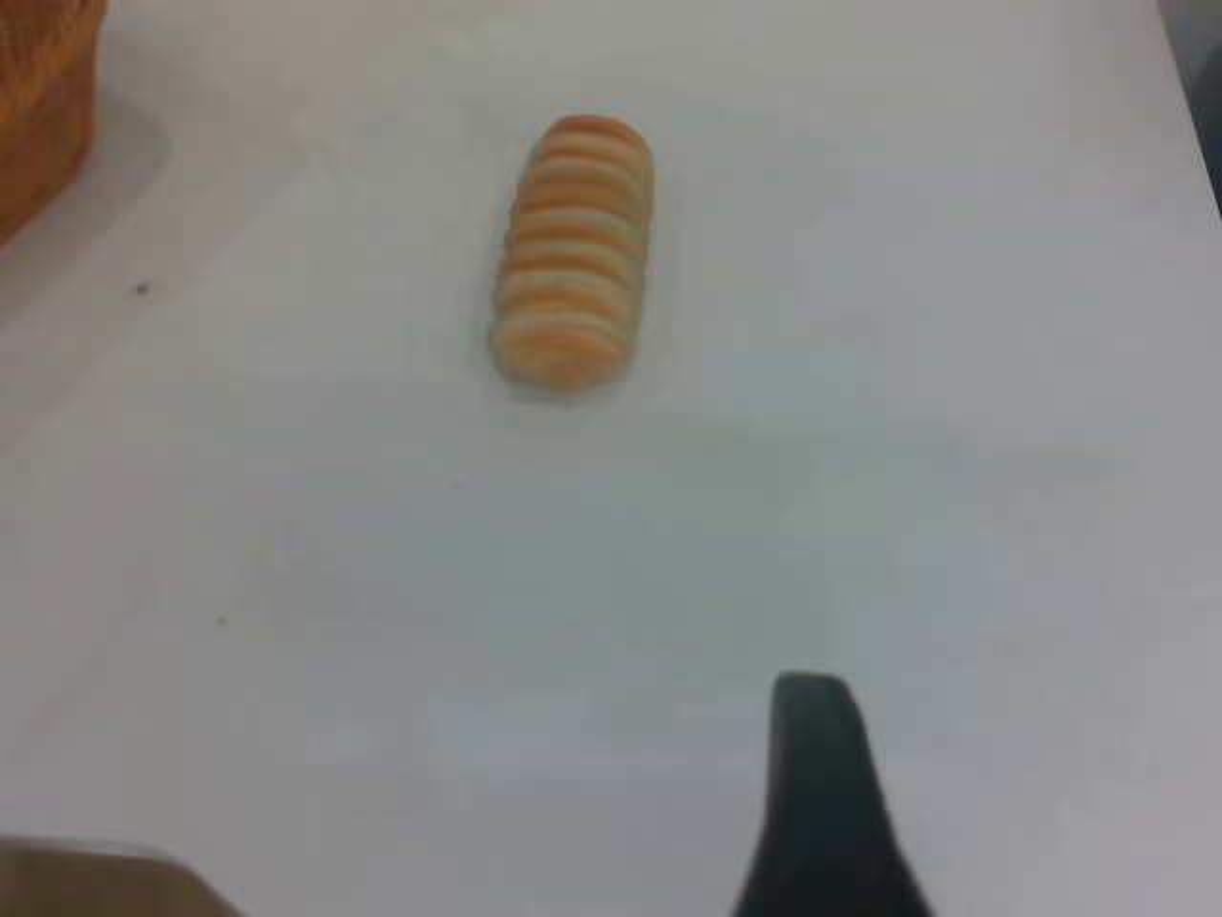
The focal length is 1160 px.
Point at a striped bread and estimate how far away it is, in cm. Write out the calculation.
Position in the image: (569, 281)
Edge pixels: (504, 244), (644, 262)
Apparent span = √((644 - 504)² + (262 - 244)²) = 141 px
Actual span ≈ 6.3 cm
Distance from the camera = focal length × actual span / apparent span = 1160 × 6.3 / 141 = 51.8 cm
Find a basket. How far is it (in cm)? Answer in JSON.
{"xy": [48, 37], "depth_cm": 46.4}
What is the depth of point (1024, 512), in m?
0.484
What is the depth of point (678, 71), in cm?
61.8
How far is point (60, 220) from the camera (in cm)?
54.9
